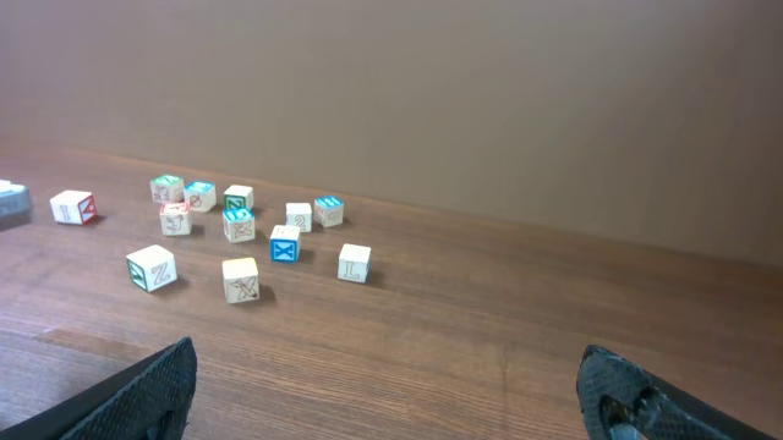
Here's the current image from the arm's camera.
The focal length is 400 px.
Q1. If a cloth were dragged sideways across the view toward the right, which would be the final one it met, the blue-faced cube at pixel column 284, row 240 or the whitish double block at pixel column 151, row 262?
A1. the blue-faced cube

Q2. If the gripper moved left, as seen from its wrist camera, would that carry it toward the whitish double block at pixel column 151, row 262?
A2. yes

